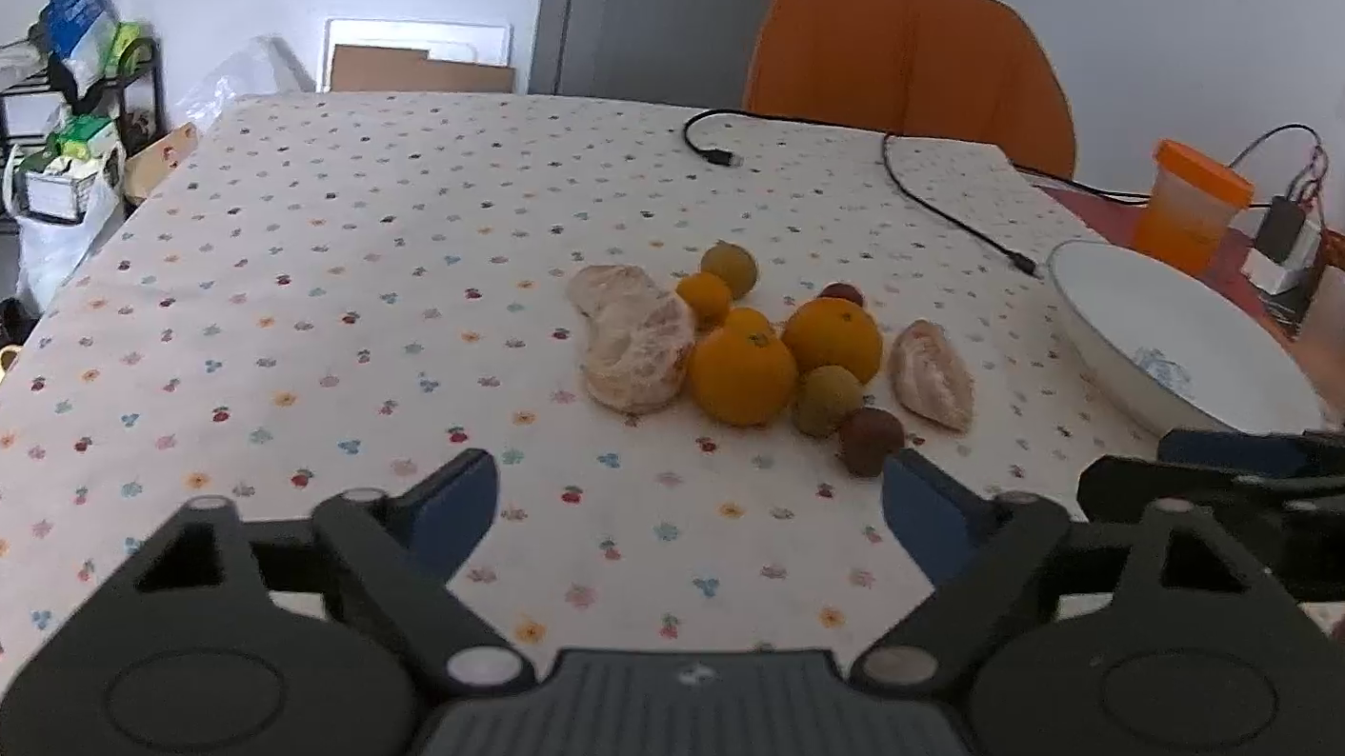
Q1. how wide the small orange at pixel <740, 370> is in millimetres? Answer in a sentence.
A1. The true width of the small orange at pixel <740, 370> is 39 mm.

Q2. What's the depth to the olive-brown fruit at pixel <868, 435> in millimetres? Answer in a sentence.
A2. The estimated depth of the olive-brown fruit at pixel <868, 435> from the camera is 240 mm.

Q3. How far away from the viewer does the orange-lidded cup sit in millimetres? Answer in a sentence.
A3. In camera coordinates, the orange-lidded cup has a depth of 476 mm.

